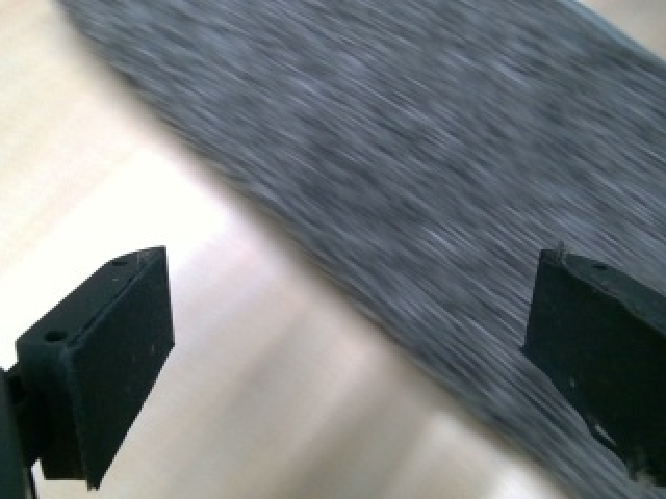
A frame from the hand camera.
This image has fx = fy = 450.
Query: Tell me if the spot at (x=334, y=358) is farther away than the cloth at (x=452, y=156). Answer yes or no.
Result: no
Query: Tell me if the spot at (x=61, y=140) is farther away than the spot at (x=639, y=323). Answer yes or no.
Result: yes
Query: Tell me if the spot at (x=390, y=186) is farther away than the spot at (x=517, y=55). Answer yes or no.
Result: no
Query: I'm wondering how far the cloth at (x=452, y=156) is from the spot at (x=502, y=219). I need it in mm.
Result: ~27 mm
Query: What's the z-distance of the spot at (x=373, y=134) from the camera? I need it in mm.
Result: ~159 mm
Query: Where along the depth axis is the spot at (x=502, y=219), counting from the camera? I need it in mm.
Result: ~150 mm
Query: how far the spot at (x=334, y=358) from the spot at (x=517, y=55)
I need it in mm.
Result: ~136 mm
